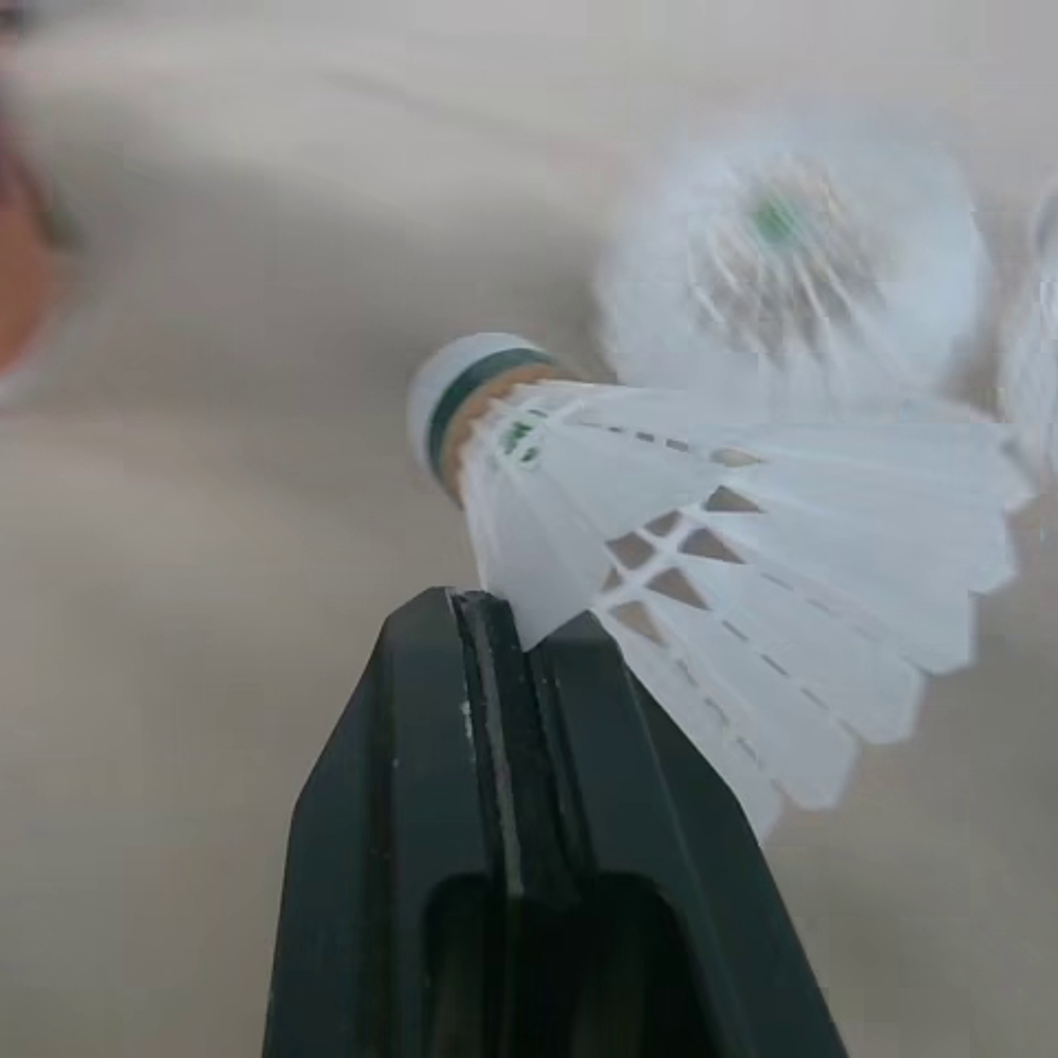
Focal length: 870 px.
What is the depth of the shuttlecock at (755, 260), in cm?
16.9
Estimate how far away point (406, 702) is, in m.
0.068
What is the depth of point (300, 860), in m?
0.061
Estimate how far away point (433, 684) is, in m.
0.070
